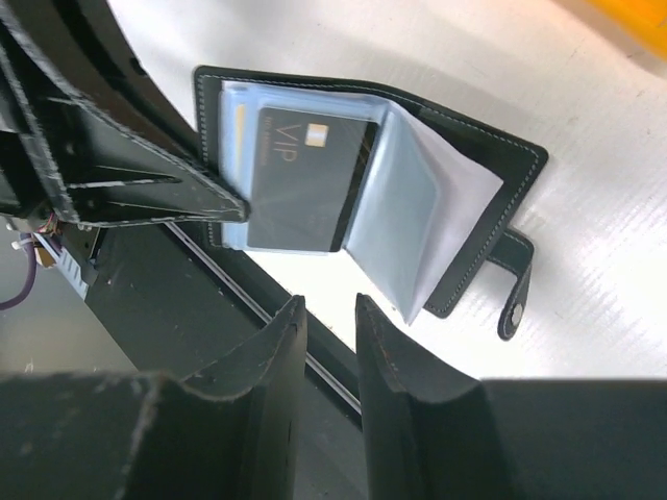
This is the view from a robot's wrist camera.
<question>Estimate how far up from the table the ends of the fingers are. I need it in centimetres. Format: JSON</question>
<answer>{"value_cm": 9.6}</answer>
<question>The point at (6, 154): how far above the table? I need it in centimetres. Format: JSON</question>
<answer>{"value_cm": 13.9}</answer>
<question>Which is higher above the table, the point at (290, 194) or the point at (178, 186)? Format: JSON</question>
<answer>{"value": "point at (178, 186)"}</answer>
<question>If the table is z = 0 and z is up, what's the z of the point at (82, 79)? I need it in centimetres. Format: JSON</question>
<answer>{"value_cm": 12.8}</answer>
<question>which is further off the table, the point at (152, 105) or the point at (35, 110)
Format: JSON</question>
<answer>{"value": "point at (35, 110)"}</answer>
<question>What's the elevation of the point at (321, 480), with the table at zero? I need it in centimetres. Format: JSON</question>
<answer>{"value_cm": 0.0}</answer>
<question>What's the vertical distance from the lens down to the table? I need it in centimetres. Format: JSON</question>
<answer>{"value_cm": 22.4}</answer>
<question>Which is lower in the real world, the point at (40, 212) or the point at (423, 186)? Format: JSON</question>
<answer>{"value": "point at (423, 186)"}</answer>
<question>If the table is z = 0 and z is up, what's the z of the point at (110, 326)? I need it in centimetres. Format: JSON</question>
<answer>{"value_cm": 0.0}</answer>
